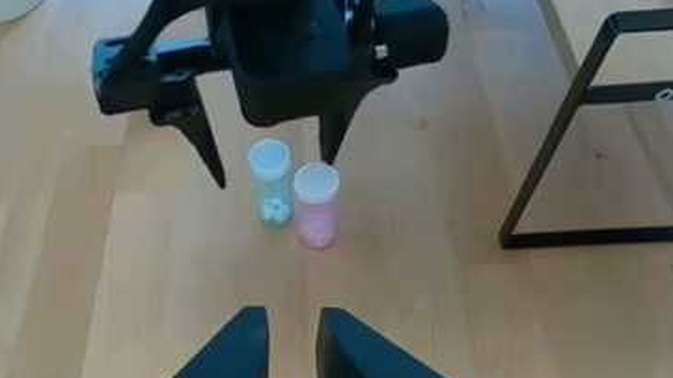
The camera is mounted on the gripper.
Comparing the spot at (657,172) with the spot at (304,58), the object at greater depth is the spot at (657,172).
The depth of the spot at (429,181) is 44 cm.
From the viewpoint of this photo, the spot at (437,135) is 47 cm away.
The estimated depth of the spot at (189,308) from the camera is 38 cm.
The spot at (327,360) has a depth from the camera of 9 cm.
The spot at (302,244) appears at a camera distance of 41 cm.
